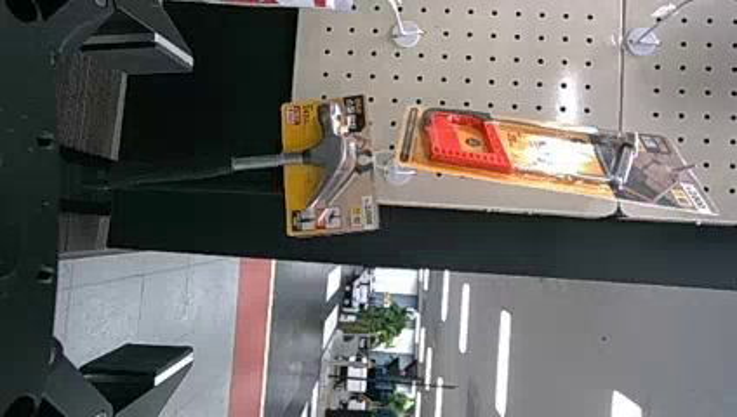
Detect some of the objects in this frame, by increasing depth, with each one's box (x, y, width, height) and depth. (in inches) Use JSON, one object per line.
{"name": "hammer", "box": [101, 103, 271, 107], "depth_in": 13.8}
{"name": "metal pegboard hook", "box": [374, 149, 43, 37], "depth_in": 16.8}
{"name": "metal pegboard hook", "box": [624, 0, 71, 56], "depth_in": 17.8}
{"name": "metal pegboard hook", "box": [388, 0, 36, 49], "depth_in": 17.9}
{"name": "green potted plant", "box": [341, 304, 71, 44], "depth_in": 234.4}

